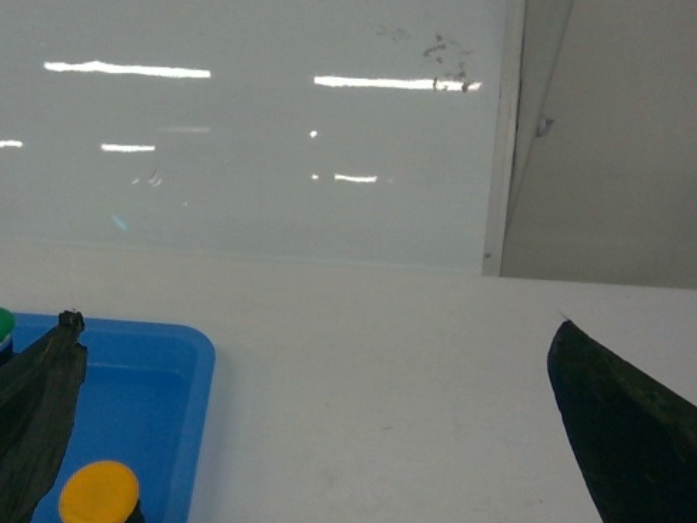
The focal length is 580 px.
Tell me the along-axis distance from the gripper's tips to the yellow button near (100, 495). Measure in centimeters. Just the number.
10.0

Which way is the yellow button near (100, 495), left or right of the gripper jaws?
left

